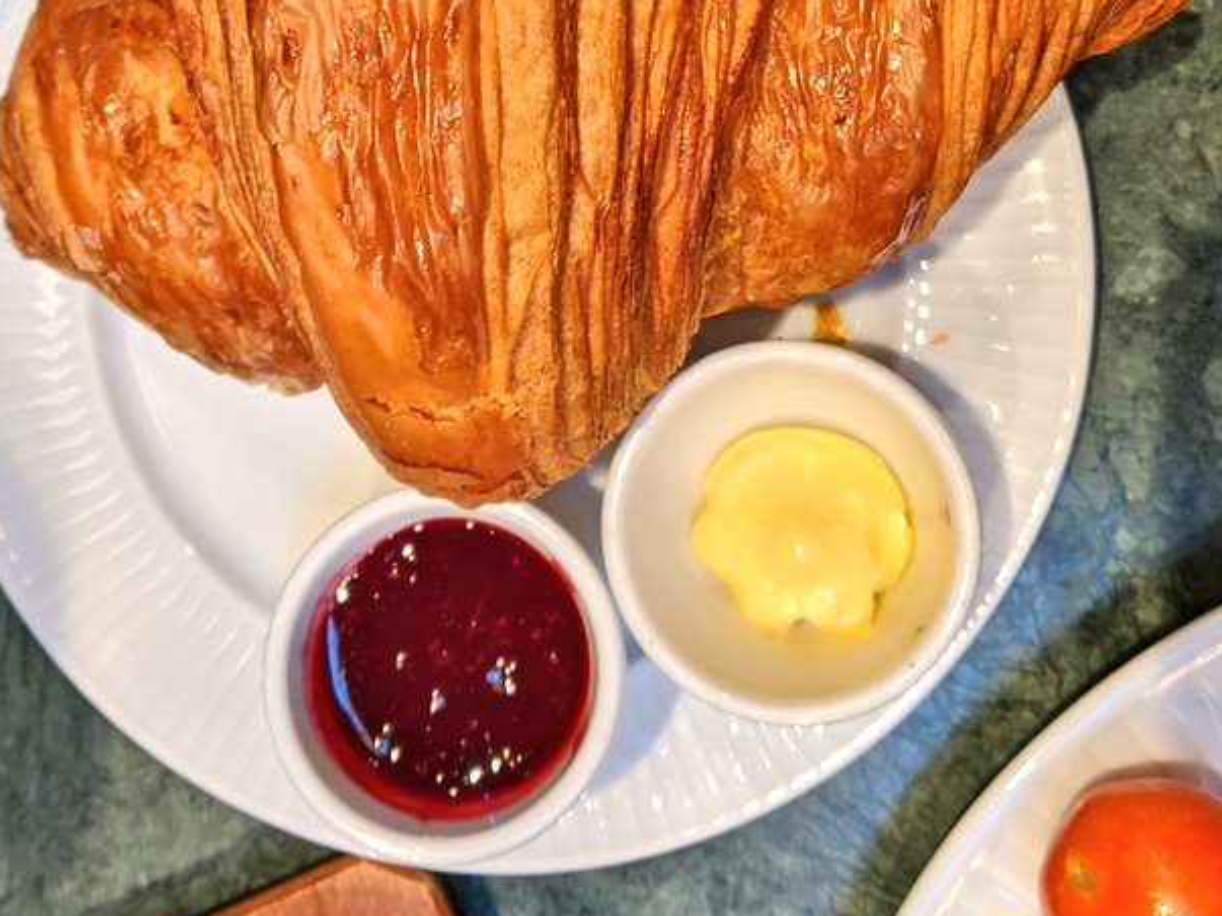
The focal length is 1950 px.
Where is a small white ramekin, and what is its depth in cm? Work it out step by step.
Position in the image: (706, 606)
Edge pixels: (698, 361), (872, 710)
Span in pixels = √((872 - 698)² + (710 - 361)²) = 390 px
Real span ≈ 6.7 cm
Distance from the camera = focal length · real span / span in pixels = 1950 · 6.7 / 390 = 33.5 cm
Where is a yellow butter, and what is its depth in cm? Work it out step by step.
Position in the image: (803, 529)
Edge pixels: (710, 465), (888, 586)
Span in pixels = √((888 - 710)² + (586 - 465)²) = 215 px
Real span ≈ 3.7 cm
Distance from the camera = focal length · real span / span in pixels = 1950 · 3.7 / 215 = 33.6 cm
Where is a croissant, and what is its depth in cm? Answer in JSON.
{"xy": [546, 65], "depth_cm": 27.9}
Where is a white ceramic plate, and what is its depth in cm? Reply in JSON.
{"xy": [256, 471], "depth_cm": 37.0}
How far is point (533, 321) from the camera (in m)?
0.286
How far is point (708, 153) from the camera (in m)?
0.296
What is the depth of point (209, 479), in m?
0.370
